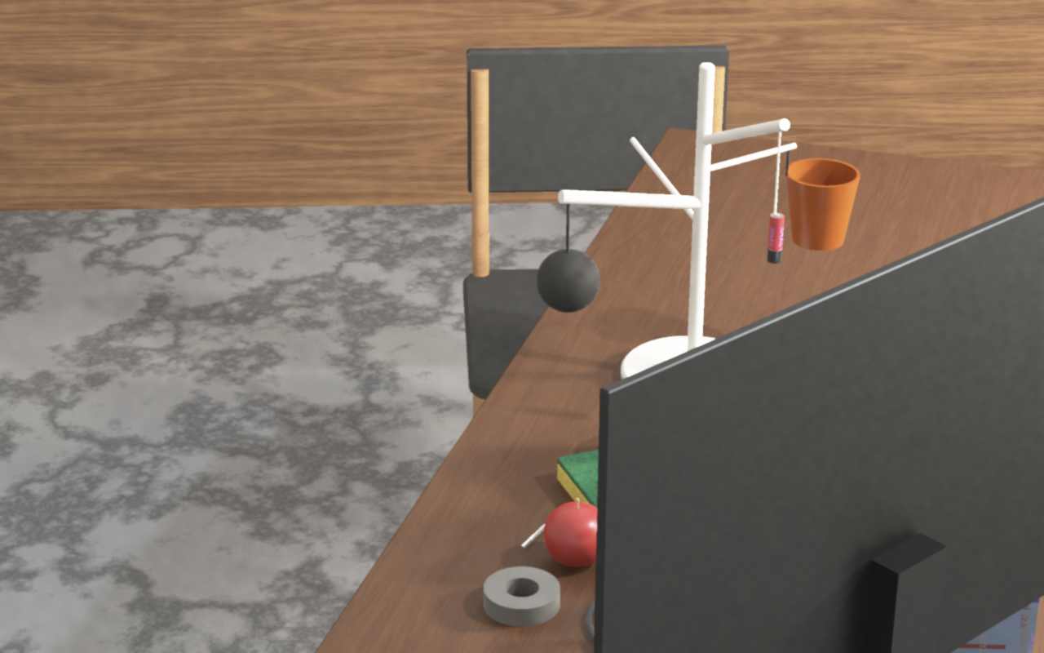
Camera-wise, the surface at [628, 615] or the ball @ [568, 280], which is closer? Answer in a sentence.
It's the surface at [628, 615].
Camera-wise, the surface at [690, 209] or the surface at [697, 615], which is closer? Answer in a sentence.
It's the surface at [697, 615].
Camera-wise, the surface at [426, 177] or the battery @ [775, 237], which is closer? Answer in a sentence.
It's the battery @ [775, 237].
